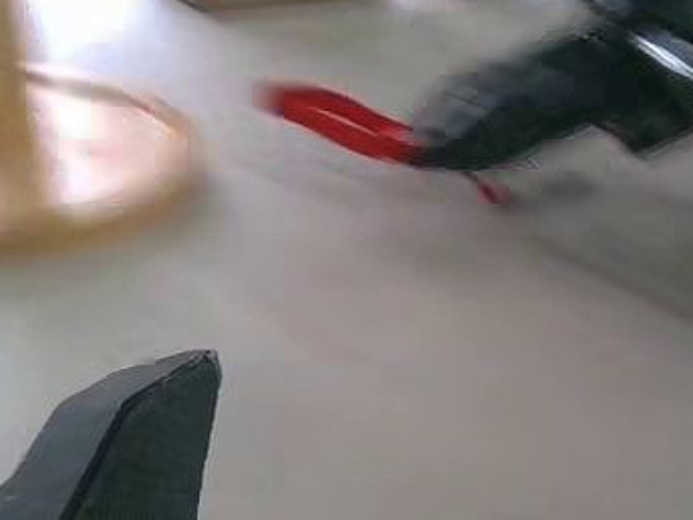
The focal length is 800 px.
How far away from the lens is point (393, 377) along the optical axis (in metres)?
0.199

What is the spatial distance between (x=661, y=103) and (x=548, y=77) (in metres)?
0.039

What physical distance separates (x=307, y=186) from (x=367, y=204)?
2.4 centimetres

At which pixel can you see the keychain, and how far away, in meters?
(337, 123), 0.278 meters

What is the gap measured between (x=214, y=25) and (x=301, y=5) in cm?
7.3

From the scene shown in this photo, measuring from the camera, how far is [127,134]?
303 mm

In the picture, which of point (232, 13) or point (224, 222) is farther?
point (232, 13)

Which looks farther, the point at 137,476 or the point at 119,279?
the point at 119,279

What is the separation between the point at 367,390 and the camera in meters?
0.193

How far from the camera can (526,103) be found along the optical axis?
0.259 meters

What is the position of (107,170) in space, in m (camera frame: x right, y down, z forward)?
(-0.078, -0.029, 0.274)

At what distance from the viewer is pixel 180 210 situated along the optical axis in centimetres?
27.0

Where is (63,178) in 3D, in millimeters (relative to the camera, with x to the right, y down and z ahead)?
(-90, -26, 264)

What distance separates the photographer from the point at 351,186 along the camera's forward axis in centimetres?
29.5

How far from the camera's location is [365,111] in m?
0.279

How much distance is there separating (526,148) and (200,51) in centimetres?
21.1

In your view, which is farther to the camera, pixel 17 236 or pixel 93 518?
pixel 17 236

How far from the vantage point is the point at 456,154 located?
0.266m
